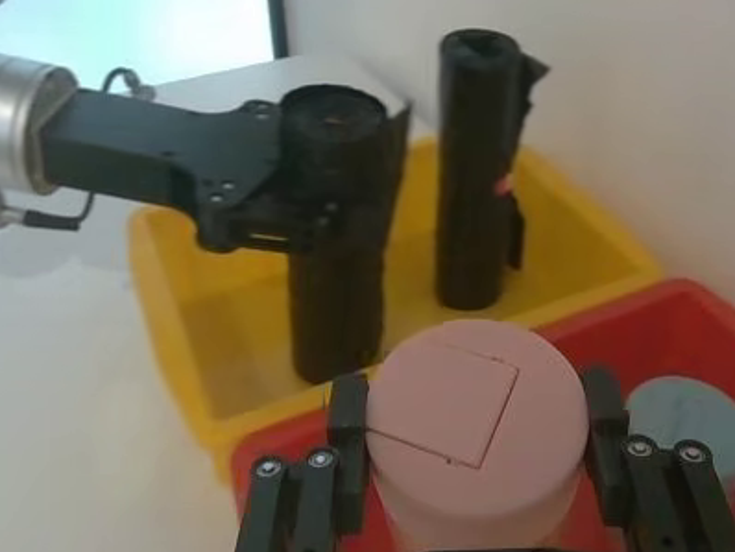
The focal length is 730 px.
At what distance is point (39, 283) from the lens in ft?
1.59

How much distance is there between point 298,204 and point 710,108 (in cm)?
21.3

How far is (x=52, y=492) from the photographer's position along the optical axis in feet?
1.22

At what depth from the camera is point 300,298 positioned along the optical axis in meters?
0.36

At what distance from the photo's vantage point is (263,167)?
1.003 feet

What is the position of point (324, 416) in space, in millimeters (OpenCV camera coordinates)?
(-17, 57, 301)

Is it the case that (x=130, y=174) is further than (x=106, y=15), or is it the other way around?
(x=106, y=15)

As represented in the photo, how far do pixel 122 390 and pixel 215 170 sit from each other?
0.17 metres

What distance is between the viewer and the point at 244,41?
37.39 inches

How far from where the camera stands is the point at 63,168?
1.030 ft

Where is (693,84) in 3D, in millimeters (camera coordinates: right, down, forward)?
(167, -99, 354)

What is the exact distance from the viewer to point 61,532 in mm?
353

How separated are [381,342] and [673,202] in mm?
181

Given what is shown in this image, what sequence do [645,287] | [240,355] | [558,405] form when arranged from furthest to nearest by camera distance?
[240,355], [645,287], [558,405]

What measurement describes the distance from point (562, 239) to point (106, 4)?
2.238 ft

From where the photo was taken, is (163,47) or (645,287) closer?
(645,287)

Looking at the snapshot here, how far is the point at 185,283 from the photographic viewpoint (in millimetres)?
449

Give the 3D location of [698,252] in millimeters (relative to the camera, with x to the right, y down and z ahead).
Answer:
(183, -13, 383)

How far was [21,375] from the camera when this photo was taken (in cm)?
42.7

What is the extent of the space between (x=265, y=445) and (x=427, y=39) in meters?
0.42

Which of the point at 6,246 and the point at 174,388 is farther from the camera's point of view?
the point at 6,246

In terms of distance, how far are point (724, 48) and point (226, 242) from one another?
0.814ft

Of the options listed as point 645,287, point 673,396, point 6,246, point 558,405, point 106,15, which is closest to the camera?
point 558,405
